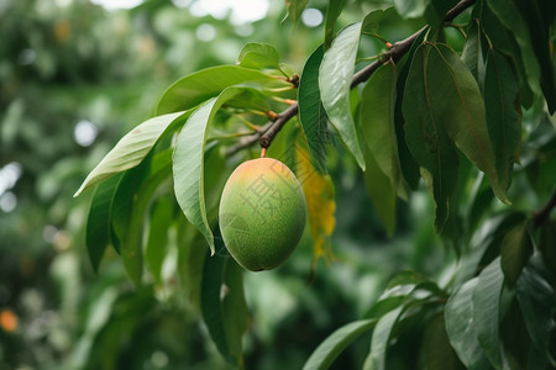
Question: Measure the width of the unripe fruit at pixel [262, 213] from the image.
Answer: 75 millimeters

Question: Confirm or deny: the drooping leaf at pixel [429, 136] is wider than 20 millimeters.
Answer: yep

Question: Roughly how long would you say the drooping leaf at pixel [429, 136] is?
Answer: 163 millimeters

